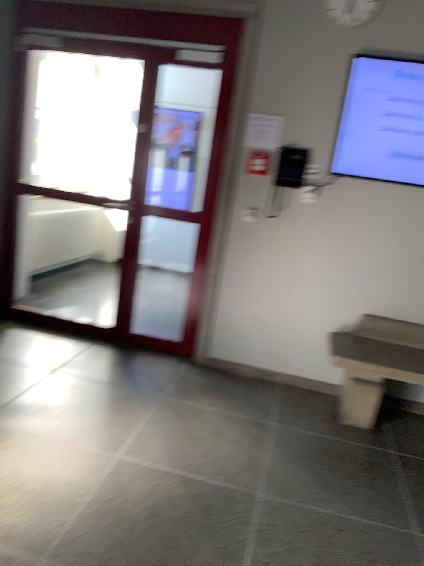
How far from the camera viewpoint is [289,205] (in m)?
3.21

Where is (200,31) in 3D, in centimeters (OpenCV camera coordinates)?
(-8, -166, 315)

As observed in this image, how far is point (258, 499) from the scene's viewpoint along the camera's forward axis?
2137 mm

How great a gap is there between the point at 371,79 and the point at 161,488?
2.59 metres

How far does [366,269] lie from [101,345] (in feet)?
6.61

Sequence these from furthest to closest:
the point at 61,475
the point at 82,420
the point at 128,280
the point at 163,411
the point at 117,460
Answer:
the point at 128,280, the point at 163,411, the point at 82,420, the point at 117,460, the point at 61,475

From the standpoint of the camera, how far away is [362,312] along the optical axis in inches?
127

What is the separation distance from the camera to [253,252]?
10.9ft

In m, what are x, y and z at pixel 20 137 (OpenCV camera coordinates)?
(-1.49, -1.11, 3.66)

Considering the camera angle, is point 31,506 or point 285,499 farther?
point 285,499

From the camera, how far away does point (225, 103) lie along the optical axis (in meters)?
3.19

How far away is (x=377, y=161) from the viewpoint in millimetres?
2982

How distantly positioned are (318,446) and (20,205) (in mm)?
2821

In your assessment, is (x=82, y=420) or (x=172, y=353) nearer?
(x=82, y=420)

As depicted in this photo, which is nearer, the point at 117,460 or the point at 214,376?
the point at 117,460

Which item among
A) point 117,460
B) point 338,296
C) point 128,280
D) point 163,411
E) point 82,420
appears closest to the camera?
point 117,460

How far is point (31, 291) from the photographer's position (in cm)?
474

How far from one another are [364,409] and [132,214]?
2053 mm

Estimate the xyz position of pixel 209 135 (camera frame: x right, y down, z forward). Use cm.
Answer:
(-2, -100, 326)

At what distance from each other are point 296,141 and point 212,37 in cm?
88

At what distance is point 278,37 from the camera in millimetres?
3029

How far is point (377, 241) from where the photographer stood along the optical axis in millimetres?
3131

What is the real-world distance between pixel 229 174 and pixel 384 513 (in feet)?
7.21
